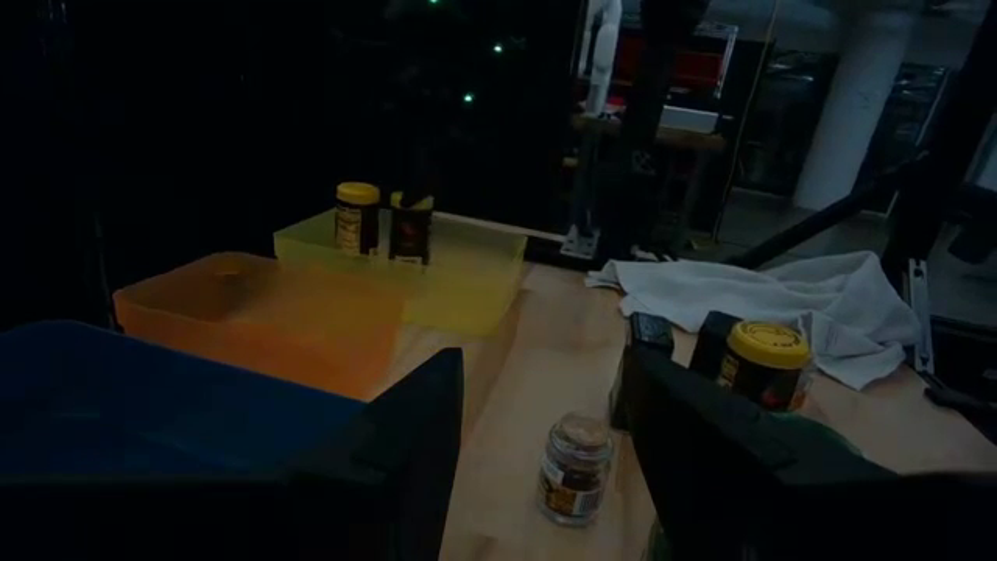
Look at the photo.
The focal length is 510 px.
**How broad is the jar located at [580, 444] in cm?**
4 cm

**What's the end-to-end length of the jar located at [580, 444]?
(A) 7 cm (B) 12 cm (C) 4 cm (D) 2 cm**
(A) 7 cm

